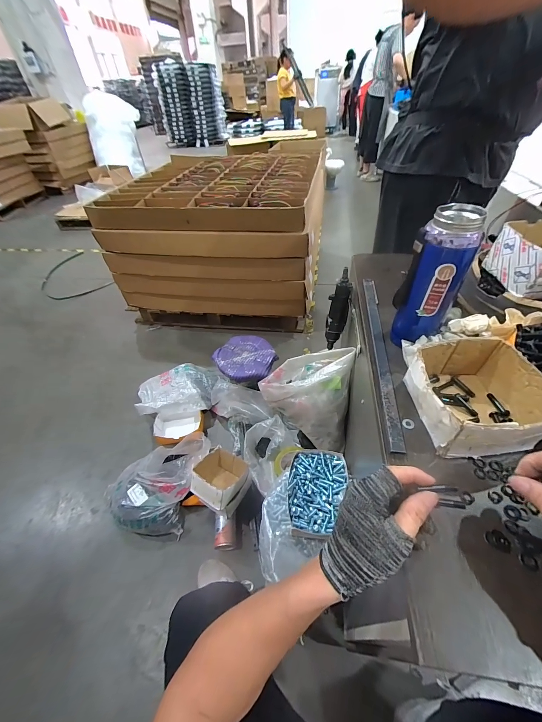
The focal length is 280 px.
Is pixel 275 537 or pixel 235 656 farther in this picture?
pixel 275 537

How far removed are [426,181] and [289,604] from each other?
3.084 ft

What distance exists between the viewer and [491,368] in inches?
16.63

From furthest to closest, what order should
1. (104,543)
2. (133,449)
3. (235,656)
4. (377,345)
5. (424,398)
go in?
(133,449), (104,543), (377,345), (424,398), (235,656)

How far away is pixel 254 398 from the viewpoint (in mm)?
1121

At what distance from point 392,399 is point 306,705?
0.75 metres

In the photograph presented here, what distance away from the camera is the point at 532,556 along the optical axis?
28.4cm

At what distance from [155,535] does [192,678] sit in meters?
0.64

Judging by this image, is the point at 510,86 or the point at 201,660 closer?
the point at 201,660

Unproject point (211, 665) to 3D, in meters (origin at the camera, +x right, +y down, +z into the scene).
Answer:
(-0.061, 0.309, 0.280)

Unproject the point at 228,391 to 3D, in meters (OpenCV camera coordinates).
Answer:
(-0.172, 0.126, 1.126)

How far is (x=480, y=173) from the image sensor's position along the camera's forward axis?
69.3 centimetres

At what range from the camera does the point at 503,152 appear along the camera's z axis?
2.230 ft

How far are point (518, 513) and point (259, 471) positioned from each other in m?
0.71

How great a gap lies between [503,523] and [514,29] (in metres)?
0.89

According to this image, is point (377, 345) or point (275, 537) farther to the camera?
point (275, 537)

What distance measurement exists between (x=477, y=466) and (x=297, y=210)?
3.574 feet

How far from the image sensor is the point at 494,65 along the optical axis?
1.884ft

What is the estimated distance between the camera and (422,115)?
0.68 m

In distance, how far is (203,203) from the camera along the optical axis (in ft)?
4.06

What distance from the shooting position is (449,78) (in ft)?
2.02

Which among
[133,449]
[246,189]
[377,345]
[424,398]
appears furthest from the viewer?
[246,189]

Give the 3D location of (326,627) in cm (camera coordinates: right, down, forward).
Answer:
(14.2, 68.4, 70.9)
